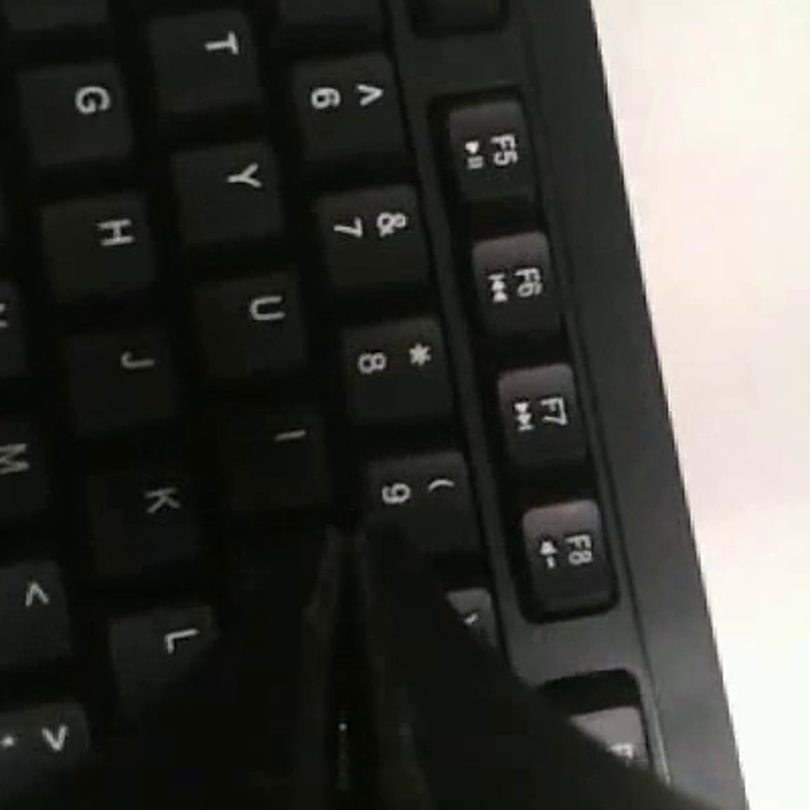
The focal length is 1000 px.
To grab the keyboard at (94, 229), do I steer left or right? Left.
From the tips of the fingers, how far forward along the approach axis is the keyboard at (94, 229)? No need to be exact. 4 centimeters.
